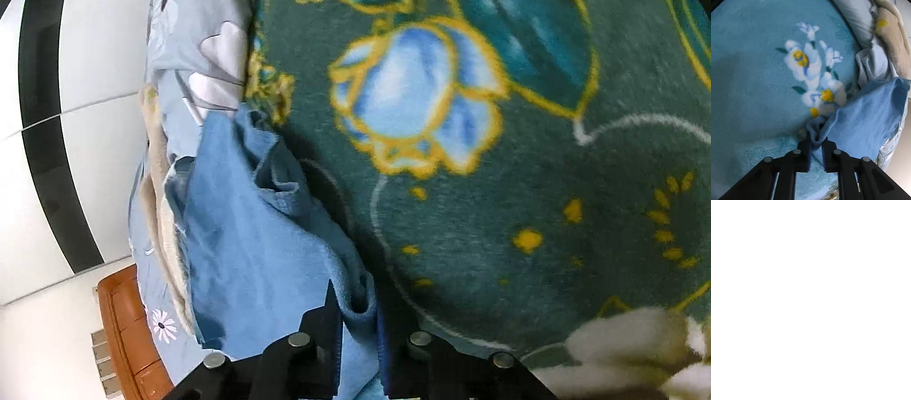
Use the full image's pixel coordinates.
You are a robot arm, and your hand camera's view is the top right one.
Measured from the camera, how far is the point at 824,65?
0.435ft

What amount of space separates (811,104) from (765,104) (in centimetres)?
6.1

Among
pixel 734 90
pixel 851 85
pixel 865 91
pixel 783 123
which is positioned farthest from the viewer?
pixel 851 85

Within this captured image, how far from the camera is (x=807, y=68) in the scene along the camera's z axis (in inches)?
4.73

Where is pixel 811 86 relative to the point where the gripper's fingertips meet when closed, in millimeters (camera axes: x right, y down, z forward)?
(-4, -64, 0)

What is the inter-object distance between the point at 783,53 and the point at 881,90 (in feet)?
0.520

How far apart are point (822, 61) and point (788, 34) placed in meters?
0.062

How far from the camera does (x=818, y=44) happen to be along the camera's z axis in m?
0.122

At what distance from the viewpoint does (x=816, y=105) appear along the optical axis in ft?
0.445

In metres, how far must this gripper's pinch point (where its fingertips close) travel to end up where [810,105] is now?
0.039

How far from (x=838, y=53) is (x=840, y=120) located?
0.360 ft

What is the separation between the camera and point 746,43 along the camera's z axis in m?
0.077

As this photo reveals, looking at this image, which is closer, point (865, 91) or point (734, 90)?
point (734, 90)

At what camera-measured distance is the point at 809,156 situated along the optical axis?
75mm

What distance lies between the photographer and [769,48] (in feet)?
0.304

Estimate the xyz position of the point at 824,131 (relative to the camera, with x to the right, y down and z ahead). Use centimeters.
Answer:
(1.5, 3.6, 10.4)

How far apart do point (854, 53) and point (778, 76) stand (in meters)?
0.151

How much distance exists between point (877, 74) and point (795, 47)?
0.158 m

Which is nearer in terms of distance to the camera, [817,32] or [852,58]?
[817,32]

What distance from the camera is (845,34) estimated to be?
0.467ft

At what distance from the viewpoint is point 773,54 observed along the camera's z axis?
0.096m

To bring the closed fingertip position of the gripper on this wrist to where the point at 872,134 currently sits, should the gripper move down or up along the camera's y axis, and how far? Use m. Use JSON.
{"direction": "down", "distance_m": 0.032}

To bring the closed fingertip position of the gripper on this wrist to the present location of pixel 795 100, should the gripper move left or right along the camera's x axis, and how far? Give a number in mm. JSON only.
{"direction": "left", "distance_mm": 26}

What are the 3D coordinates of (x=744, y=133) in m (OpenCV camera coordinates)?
(-0.083, 0.039, 0.090)

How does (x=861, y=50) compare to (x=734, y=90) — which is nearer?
(x=734, y=90)

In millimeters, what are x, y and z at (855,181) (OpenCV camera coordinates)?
(28, 52, 38)

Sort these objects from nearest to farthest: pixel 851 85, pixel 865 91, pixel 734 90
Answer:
1. pixel 734 90
2. pixel 865 91
3. pixel 851 85
